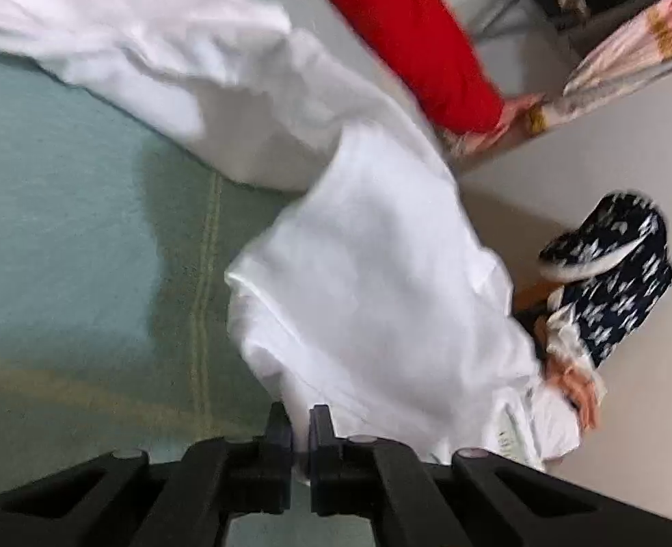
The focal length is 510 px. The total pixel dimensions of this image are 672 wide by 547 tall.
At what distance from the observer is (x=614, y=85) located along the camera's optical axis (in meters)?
1.712

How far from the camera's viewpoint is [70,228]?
149 mm

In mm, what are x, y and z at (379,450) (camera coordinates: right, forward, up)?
(9, 99, -36)

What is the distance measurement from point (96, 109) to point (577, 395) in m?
1.253

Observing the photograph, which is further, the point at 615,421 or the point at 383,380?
the point at 615,421

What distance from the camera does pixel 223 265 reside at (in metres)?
0.212

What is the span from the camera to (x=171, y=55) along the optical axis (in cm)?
20.7

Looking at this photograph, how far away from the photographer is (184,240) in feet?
0.646

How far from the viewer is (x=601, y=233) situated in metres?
1.174

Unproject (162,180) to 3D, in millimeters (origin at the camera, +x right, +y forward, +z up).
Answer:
(-71, 200, 39)

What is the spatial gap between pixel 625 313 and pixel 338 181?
134.8 cm

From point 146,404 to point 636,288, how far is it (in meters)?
1.388

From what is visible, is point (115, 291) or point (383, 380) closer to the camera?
point (115, 291)

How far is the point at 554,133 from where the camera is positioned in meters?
1.849

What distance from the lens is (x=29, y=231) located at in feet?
0.441

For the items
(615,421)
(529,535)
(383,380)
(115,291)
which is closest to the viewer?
(529,535)

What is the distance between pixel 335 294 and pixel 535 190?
1.826m

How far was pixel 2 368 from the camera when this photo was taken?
110 millimetres

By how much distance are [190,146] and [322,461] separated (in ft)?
0.543

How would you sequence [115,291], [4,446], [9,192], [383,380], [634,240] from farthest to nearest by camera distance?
[634,240], [383,380], [115,291], [9,192], [4,446]

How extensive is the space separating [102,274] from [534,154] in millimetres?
1988

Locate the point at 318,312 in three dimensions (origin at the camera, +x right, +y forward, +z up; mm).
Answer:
(-6, 186, -14)

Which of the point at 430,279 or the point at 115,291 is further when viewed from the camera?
the point at 430,279
